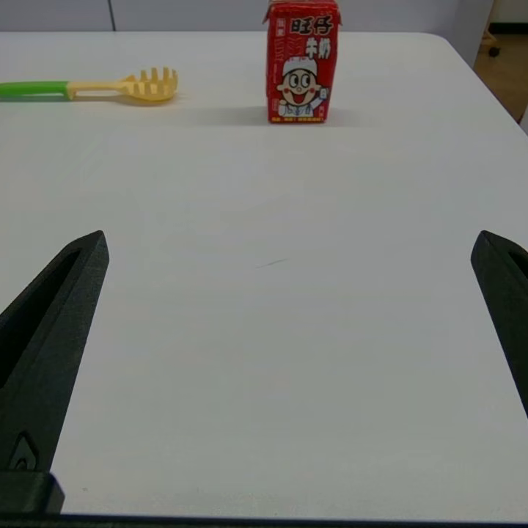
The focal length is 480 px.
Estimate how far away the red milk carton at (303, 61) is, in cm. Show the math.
Real size ≈ 6.0 cm
Edges: (267, 61), (335, 61)
Size in the image = 335 - 267 = 68 px
Distance from the camera = focal length × real size / size in the image = 480 × 6.0 / 68 = 42.4 cm
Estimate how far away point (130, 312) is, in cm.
28.2
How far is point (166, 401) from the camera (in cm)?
23.8
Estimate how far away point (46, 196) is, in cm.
36.9
